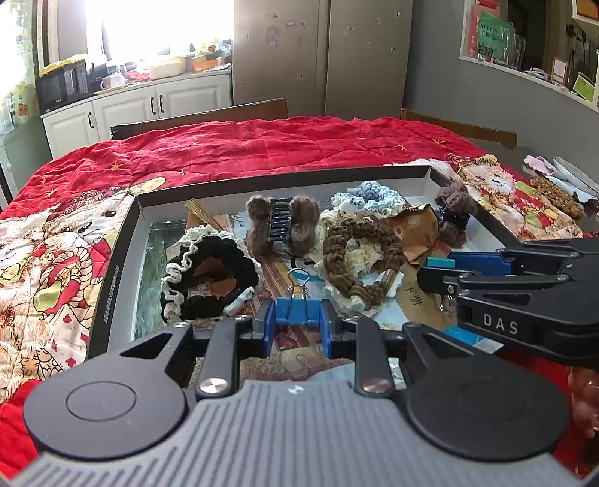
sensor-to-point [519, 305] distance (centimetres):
9
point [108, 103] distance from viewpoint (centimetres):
128
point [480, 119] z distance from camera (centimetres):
94
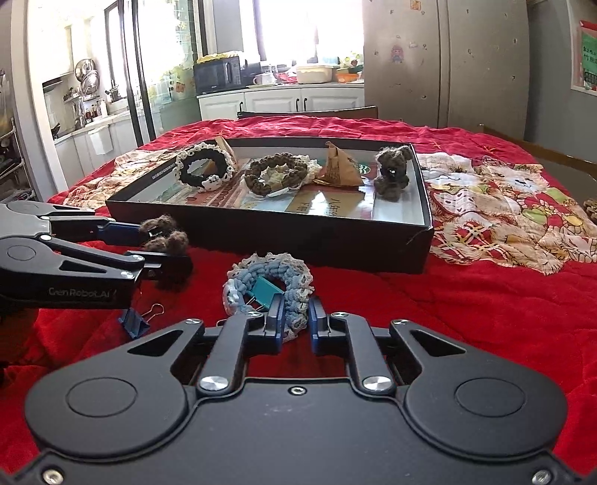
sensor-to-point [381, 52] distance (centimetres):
113
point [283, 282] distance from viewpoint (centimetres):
16
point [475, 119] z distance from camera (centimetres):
113
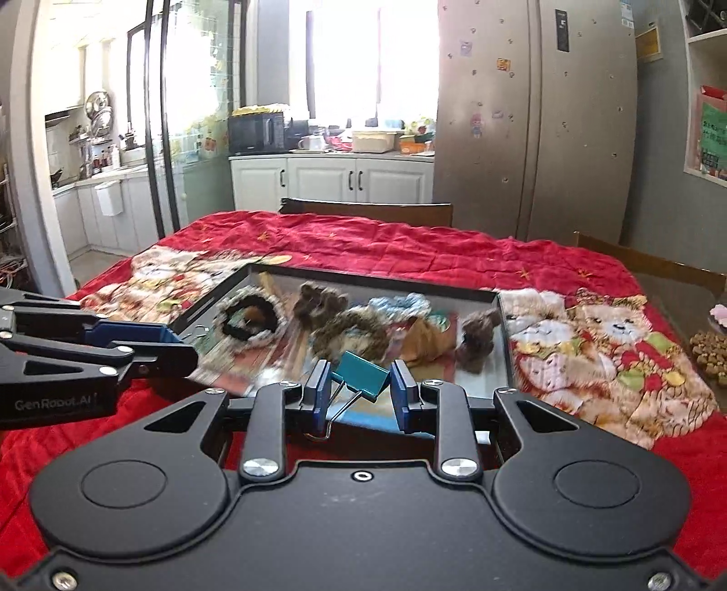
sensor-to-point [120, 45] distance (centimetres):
239
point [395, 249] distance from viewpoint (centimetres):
56
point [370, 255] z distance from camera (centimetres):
55
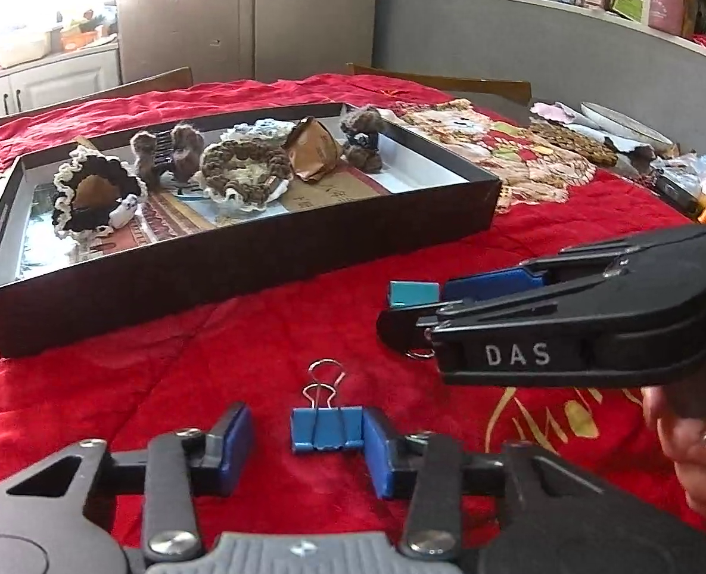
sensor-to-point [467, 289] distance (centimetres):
20
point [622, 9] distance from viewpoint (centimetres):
77
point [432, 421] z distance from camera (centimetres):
17
